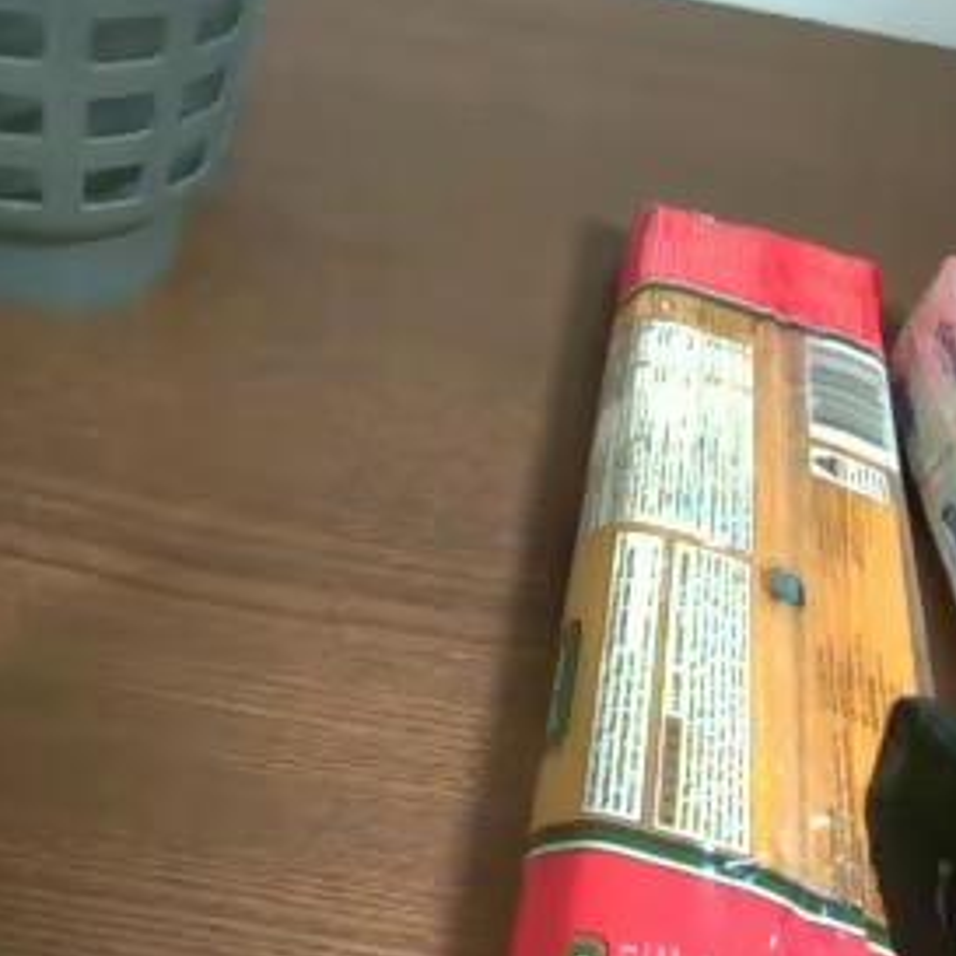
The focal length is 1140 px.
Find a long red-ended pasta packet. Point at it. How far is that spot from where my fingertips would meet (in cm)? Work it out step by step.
Where the fingertips would meet: pixel (309, 752), depth ~ 9.5 cm
Long red-ended pasta packet: pixel (737, 656), depth ~ 24.9 cm
Forward = object depth - fingertip depth = 24.9 - 9.5 = 15.4 cm
Right of the fingertips ~ 9.4 cm
Down from the fingertips ~ 3.6 cm
Total distance = sqrt(forward**2 + right**2 + down**2) = sqrt(15.4**2 + 9.4**2 + 3.6**2) = 18.4 cm
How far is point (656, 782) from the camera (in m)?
0.222
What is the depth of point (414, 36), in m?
0.513
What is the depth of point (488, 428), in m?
0.334
